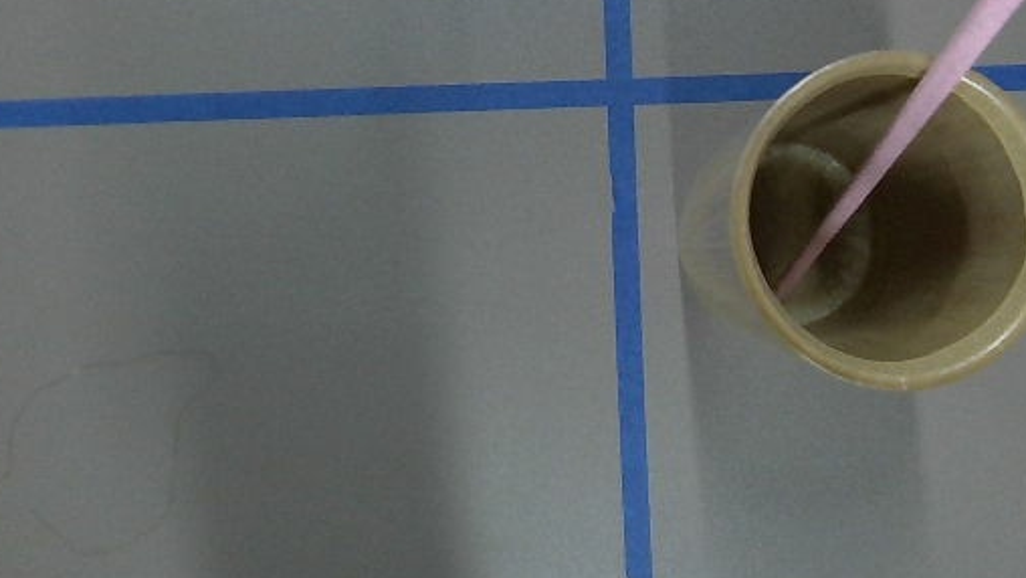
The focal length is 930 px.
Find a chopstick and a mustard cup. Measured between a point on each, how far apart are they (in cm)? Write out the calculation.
Chopstick: at (919, 110), depth ≈ 22.6 cm
Mustard cup: at (990, 332), depth ≈ 22.7 cm
Gap in the image plane ≈ 5.7 cm
Depth gap = 22.7 - 22.6 = 0.1 cm
Straight-line distance = √(gap in the image plane² + depth gap²) = √(5.7² + 0.1²) = 5.7 cm
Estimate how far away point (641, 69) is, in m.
0.350
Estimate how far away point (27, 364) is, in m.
0.341
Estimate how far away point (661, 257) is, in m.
0.351
